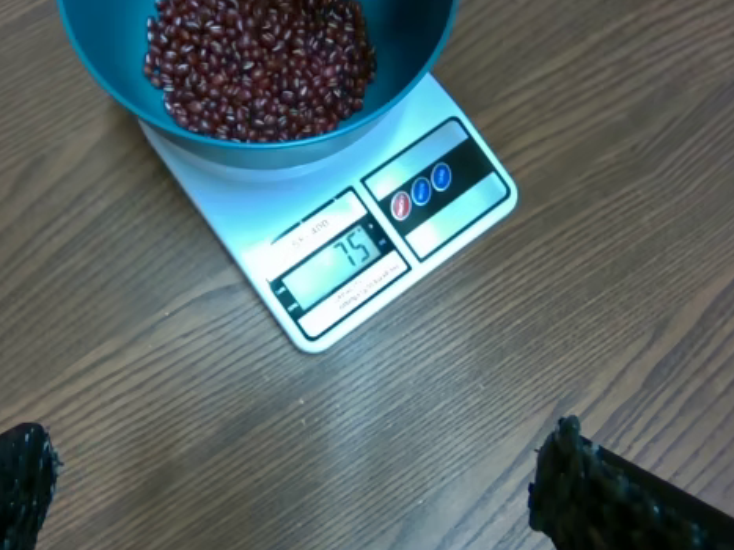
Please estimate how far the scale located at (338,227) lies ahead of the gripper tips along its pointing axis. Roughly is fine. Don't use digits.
seven inches
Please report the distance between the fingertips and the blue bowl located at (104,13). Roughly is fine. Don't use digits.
nine inches
